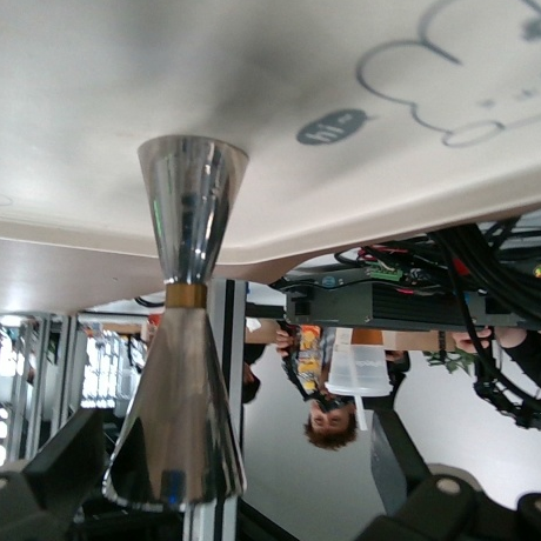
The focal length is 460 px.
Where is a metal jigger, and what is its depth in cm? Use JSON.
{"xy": [177, 459], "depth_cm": 13.9}
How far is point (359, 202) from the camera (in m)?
0.219
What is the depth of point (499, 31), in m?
0.097
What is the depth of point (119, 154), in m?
0.170
